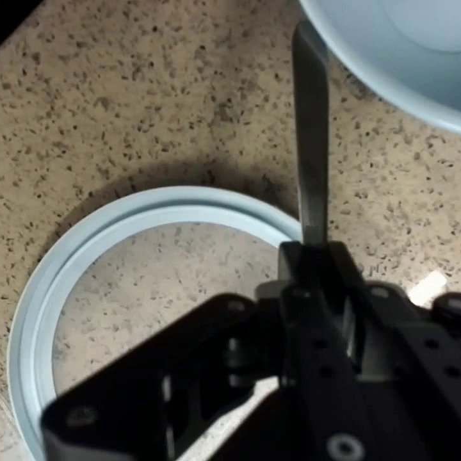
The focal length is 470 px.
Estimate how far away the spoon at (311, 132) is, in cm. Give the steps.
True size ≈ 1.2 cm
Opposite edges: (295, 133), (328, 132)
Size in pixels = √((328 - 295)² + (133 - 132)²) = 33 px
Distance from the camera = focal length × true size / size in pixels = 470 × 1.2 / 33 = 17.1 cm
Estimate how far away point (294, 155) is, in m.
0.244
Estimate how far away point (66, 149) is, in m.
0.249
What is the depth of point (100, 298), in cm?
25.4
